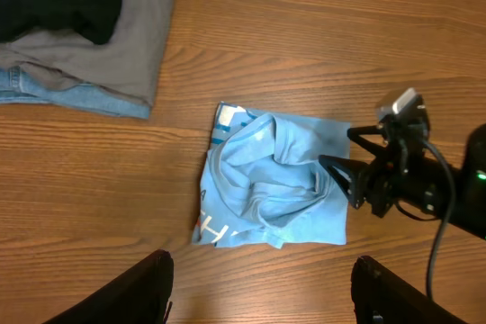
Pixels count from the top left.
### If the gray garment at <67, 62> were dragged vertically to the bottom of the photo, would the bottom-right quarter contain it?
no

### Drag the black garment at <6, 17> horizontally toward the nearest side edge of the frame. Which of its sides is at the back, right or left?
right

